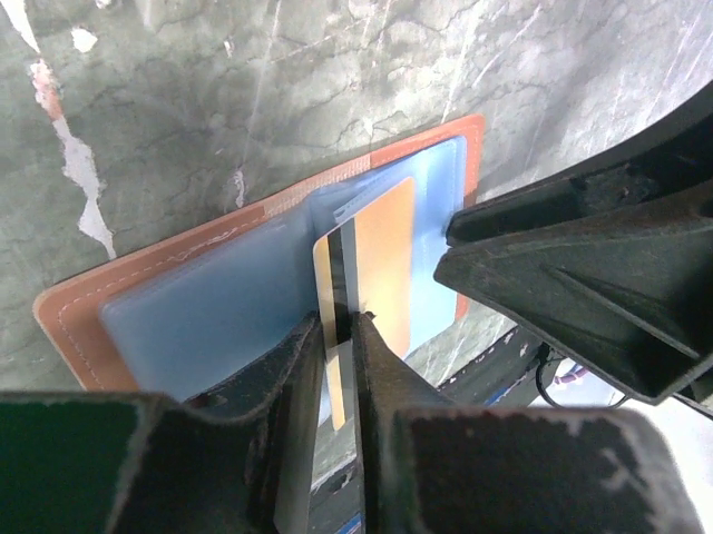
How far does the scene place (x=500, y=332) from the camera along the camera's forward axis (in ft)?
0.95

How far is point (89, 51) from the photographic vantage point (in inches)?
3.38

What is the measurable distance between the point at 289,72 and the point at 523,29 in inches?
4.40

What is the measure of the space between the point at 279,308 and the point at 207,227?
3.5 centimetres

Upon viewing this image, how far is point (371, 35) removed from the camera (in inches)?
5.03

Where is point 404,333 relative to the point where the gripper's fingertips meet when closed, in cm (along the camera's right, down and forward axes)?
(2.0, 0.9, 4.1)

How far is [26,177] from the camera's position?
0.288ft

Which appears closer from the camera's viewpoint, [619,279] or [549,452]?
[549,452]

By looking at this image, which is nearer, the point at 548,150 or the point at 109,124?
the point at 109,124

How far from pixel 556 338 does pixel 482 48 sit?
0.11 metres

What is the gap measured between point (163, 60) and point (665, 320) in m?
0.15

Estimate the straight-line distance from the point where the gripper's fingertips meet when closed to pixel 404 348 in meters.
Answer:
0.06

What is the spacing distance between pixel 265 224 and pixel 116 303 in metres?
0.04

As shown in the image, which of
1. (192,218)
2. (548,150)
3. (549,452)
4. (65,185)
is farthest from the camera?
(548,150)

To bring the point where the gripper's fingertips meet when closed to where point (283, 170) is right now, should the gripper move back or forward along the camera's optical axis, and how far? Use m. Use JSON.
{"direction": "back", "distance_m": 0.022}

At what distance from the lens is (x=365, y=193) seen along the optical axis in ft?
0.47

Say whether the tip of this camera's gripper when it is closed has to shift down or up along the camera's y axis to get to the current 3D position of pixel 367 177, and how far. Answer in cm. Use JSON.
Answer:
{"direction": "up", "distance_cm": 5.0}

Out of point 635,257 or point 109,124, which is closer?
point 109,124

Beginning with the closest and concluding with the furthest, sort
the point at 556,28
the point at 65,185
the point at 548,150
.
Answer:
the point at 65,185 → the point at 556,28 → the point at 548,150

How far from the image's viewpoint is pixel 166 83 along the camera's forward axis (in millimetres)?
98

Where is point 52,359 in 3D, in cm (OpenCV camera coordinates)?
(-7.4, 2.2, 10.6)

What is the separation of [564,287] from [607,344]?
0.088 feet

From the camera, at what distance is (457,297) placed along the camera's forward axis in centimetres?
21.9

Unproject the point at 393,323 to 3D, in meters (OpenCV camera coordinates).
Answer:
(0.016, 0.022, 0.180)

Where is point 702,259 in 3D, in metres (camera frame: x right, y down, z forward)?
(0.095, -0.003, 0.118)

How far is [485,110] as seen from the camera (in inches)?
7.04

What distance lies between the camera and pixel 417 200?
0.16m
